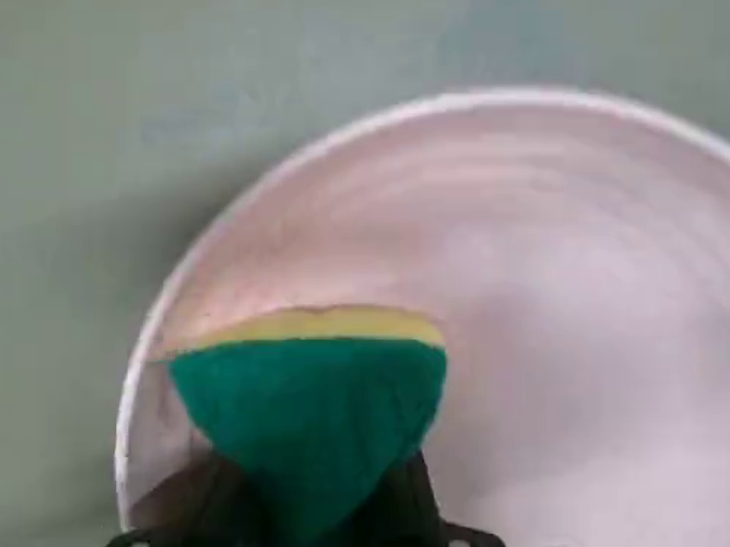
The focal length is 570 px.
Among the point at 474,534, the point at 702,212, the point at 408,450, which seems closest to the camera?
the point at 474,534

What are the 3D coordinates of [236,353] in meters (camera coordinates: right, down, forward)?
(-0.028, 0.018, 0.124)

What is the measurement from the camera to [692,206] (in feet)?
0.479

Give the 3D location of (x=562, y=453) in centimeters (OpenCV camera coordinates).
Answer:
(5.9, 5.4, 16.8)

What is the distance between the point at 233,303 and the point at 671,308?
4.76 inches

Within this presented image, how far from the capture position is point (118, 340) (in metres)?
0.161

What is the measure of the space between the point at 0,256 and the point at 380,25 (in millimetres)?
121

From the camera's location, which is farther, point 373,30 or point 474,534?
point 373,30

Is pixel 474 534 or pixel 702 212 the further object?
pixel 702 212

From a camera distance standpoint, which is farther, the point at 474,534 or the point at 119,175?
the point at 119,175

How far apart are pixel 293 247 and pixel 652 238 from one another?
0.096m

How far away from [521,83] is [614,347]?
7.8cm

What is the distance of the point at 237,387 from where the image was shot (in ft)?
0.406

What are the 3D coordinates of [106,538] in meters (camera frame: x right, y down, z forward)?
(-0.081, 0.083, 0.172)

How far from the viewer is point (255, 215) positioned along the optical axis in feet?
0.446

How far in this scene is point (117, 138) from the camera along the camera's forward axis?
0.152m

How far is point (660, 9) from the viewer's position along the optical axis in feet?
0.490

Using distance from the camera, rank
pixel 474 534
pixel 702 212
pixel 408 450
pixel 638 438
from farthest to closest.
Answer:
pixel 638 438, pixel 702 212, pixel 408 450, pixel 474 534

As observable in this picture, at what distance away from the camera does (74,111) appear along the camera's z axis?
15.0 centimetres

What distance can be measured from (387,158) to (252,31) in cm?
4.9

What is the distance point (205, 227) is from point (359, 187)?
0.147ft

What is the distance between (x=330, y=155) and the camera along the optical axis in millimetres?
131

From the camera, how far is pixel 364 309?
0.486ft
